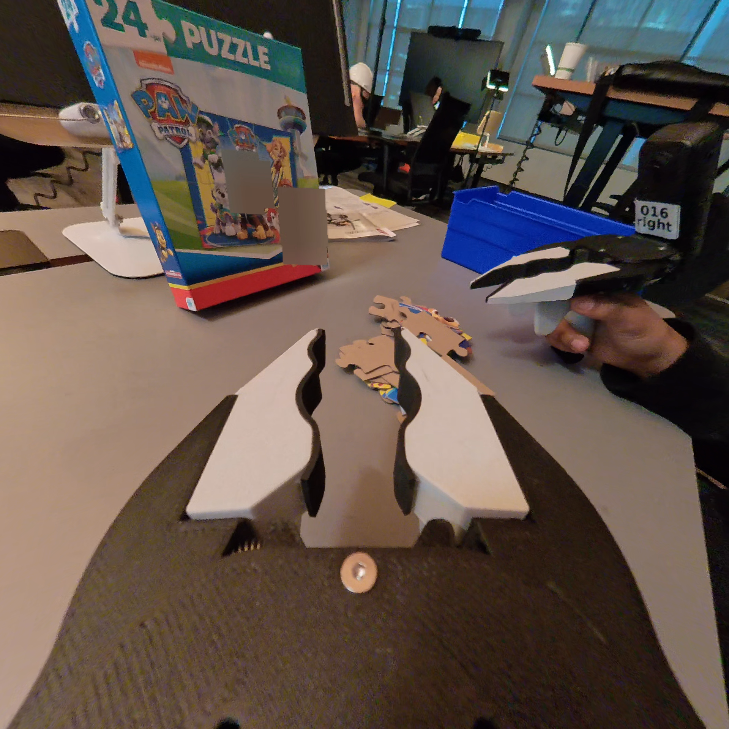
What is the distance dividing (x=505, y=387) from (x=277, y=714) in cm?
30.1

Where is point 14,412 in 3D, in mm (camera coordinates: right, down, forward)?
(-220, 30, 192)

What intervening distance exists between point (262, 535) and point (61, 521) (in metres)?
0.164

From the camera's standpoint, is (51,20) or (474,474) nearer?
(474,474)

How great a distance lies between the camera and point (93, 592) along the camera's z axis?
0.167ft

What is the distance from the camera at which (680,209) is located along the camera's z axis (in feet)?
0.777

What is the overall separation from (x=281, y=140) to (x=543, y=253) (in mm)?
281

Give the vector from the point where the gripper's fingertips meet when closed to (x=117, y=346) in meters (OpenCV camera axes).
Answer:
(-0.201, 0.000, 0.097)

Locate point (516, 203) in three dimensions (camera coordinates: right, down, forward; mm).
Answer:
(300, -318, 605)

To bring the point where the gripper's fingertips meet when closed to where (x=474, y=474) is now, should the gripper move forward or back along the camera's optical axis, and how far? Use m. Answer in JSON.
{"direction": "back", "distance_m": 0.082}

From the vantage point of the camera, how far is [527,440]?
79 millimetres

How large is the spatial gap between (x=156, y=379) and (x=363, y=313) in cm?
21.1

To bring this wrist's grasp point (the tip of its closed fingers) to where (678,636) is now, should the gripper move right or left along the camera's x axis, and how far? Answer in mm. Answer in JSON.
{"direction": "right", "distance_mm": 168}

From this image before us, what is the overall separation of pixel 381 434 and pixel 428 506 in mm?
160

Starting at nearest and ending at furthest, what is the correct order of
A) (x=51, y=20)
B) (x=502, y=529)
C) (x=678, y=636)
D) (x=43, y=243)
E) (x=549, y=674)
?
1. (x=549, y=674)
2. (x=502, y=529)
3. (x=678, y=636)
4. (x=51, y=20)
5. (x=43, y=243)

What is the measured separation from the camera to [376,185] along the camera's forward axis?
234.6 centimetres

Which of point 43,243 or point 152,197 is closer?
point 152,197

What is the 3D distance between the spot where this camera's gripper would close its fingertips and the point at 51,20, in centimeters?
32.5

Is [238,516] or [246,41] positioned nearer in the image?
[238,516]

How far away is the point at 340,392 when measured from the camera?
0.836 feet

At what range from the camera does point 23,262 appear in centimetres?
31.4

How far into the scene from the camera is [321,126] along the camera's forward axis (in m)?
0.402

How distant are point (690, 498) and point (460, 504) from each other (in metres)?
0.296

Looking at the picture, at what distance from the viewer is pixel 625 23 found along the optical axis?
4.545 m

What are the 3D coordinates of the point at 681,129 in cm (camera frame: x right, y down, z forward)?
(22.7, -16.9, 22.0)

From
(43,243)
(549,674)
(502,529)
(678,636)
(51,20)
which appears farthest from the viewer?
(43,243)

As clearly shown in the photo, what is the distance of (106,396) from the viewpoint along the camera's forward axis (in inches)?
8.37
